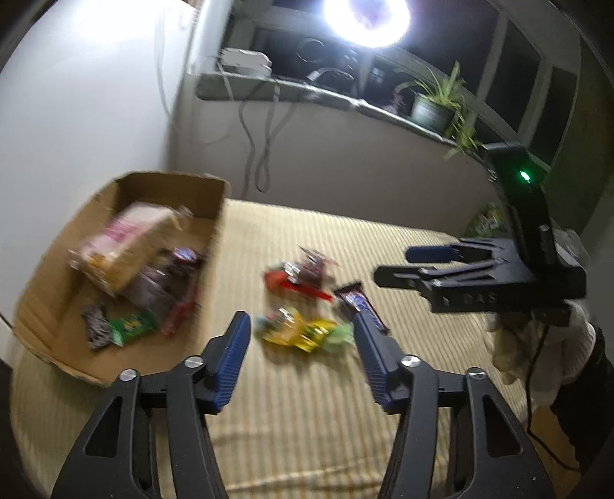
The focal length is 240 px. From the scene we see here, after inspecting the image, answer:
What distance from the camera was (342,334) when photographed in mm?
210

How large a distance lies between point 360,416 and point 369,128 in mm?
665

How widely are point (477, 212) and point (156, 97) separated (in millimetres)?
1196

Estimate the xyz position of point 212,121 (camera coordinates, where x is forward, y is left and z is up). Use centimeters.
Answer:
(53.3, 24.6, 35.8)

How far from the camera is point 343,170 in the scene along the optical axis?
66.3cm

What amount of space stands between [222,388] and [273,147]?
632 millimetres

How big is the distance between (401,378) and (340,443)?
131mm

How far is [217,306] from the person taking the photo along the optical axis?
219mm

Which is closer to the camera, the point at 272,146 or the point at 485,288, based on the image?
the point at 485,288

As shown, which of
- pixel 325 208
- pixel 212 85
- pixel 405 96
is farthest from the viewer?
pixel 405 96

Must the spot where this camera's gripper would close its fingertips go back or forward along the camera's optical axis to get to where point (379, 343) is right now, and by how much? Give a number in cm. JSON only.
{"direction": "back", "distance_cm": 4.1}

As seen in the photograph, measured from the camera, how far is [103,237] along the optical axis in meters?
0.171

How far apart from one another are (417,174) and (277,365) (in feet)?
2.419

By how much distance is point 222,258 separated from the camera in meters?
0.267

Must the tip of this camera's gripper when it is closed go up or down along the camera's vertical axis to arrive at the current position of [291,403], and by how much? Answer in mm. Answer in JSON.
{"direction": "down", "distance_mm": 87}

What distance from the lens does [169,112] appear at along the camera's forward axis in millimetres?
446

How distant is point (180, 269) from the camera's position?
186 mm

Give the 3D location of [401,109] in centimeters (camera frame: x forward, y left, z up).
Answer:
(110.2, -57.1, 84.2)

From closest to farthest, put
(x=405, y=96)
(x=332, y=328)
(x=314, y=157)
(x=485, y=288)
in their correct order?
(x=485, y=288)
(x=332, y=328)
(x=314, y=157)
(x=405, y=96)

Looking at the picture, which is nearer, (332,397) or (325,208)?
(332,397)

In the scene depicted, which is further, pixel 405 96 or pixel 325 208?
pixel 405 96

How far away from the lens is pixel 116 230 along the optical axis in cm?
18.4

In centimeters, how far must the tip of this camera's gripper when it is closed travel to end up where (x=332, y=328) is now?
9.8

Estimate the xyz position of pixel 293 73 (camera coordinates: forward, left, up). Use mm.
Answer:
(1494, 76, 1454)

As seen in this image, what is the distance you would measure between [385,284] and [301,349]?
9.7cm

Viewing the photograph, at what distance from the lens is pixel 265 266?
10.90 inches

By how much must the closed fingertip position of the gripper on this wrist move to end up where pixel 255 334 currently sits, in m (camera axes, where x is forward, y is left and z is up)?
(0.077, 0.044, -0.040)
